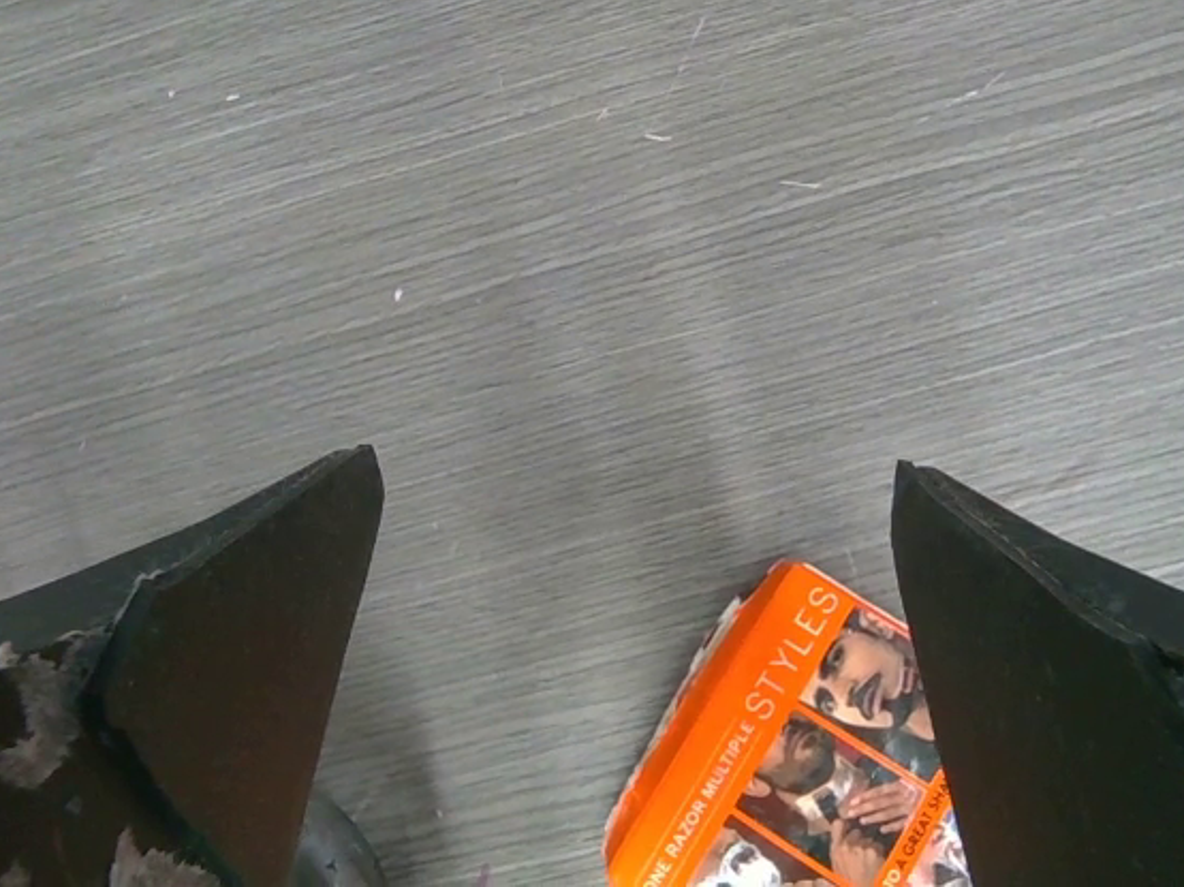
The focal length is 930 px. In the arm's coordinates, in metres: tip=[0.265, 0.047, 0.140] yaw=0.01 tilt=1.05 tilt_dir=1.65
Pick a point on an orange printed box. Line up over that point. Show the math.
Orange printed box: pixel (785, 791)
Spot straight below the gripper: (691, 504)
Gap right in the image ≈ 0.025 m
Gap up in the image ≈ -0.075 m
Image right, in the arm's axes = (cos(yaw), sin(yaw)) = (cos(0.01), sin(0.01)) = (1.000, 0.010)
Image up, in the arm's axes = (-sin(yaw), cos(yaw)) = (-0.010, 1.000)
Move = gap right × image right + gap up × image up = 0.025 × (1.000, 0.010) + (-0.075) × (-0.010, 1.000) = (0.026, -0.075) m
New position = tip + move = (0.265, 0.047) + (0.026, -0.075) = (0.291, -0.028) m
Length of the move = √(0.026² + (-0.075)²) = 0.079 m
Already lined up (within 0.02 m)? 0.079 ≥ 0.02, so no
